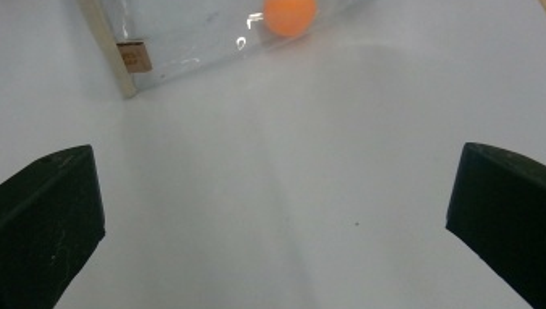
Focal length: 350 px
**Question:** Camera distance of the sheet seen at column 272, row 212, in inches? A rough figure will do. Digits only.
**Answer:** 10

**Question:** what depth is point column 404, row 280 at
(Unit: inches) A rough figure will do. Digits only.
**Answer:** 10

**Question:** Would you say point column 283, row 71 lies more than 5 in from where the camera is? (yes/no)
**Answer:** yes

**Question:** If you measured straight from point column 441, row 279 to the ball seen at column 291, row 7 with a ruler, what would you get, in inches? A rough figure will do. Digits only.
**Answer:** 9

